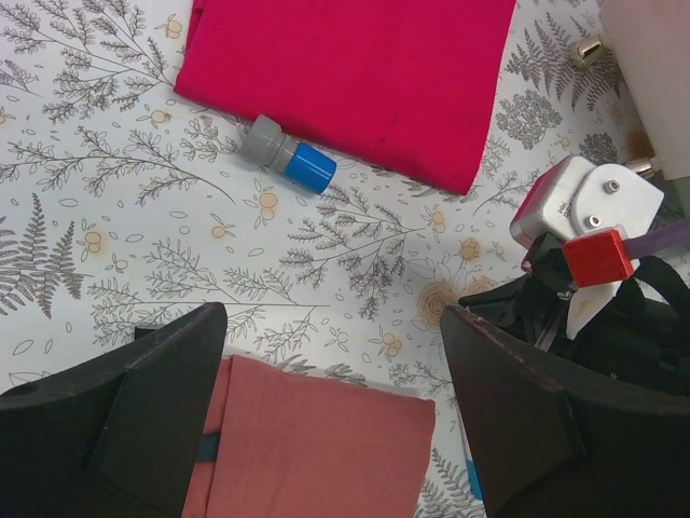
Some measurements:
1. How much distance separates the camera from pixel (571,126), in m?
About 0.403 m
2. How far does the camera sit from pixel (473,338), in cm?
About 11.8 cm
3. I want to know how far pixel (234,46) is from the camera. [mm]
About 295 mm
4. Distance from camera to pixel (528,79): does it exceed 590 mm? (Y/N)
N
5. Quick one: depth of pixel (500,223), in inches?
About 14.4 in
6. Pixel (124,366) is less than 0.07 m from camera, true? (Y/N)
N
